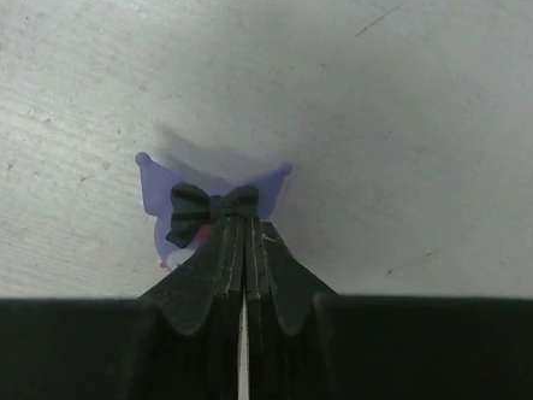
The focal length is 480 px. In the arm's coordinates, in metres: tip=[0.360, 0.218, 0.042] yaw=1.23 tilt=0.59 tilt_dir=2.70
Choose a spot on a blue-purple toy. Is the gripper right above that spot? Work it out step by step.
Blue-purple toy: at (159, 180)
Going straight down, the gripper lands at: (231, 171)
Error right in the image ~ -0.028 m
Error up in the image ~ -0.002 m
Image right, in the arm's axes = (cos(yaw), sin(yaw)) = (cos(1.23), sin(1.23)) = (0.334, 0.942)
Image up, in the arm's axes = (-sin(yaw), cos(yaw)) = (-0.942, 0.334)
Move = error right * image right + error up * image up = -0.028 * (0.334, 0.942) + (-0.002) * (-0.942, 0.334) = (-0.007, -0.027) m
Target = tip + move = (0.360, 0.218) + (-0.007, -0.027) = (0.353, 0.191) m
Distance to move = sqrt((-0.007)**2 + (-0.027)**2) = 0.028 m
Lined up (within 0.02 m)? 0.028 >= 0.02, so no
